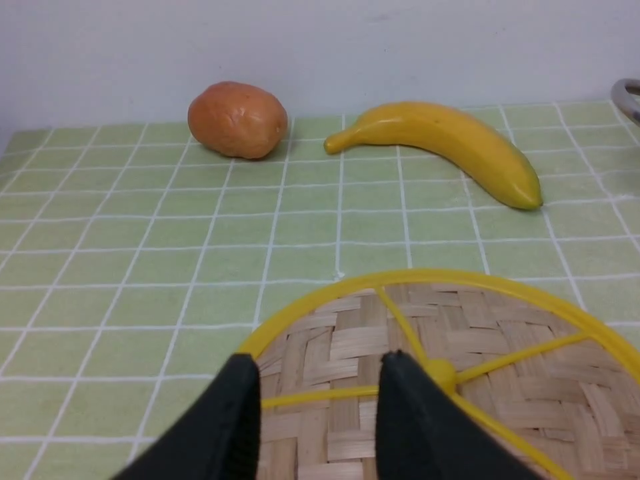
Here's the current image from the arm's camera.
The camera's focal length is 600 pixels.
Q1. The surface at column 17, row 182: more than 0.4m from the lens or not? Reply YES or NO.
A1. YES

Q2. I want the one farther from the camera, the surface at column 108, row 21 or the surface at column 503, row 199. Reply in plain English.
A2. I'd go with the surface at column 108, row 21.

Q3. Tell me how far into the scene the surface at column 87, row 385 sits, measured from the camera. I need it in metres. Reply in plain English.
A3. Depth: 0.330m.

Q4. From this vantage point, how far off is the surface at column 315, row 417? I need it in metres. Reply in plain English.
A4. Around 0.266m.

